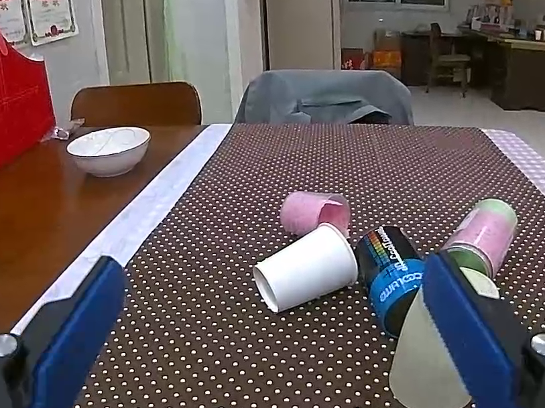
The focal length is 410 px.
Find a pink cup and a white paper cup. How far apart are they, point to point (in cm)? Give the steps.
Pink cup: at (302, 212), depth ≈ 48.7 cm
White paper cup: at (318, 266), depth ≈ 38.0 cm
Difference in the image plane ≈ 3.7 cm
Depth difference = 48.7 - 38.0 = 10.7 cm
Distance = √(difference in the image plane² + depth difference²) = √(3.7² + 10.7²) = 11.3 cm
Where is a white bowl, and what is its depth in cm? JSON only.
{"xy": [120, 154], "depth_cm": 70.7}
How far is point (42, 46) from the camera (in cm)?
123.5
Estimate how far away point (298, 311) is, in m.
0.386
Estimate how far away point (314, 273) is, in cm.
37.8
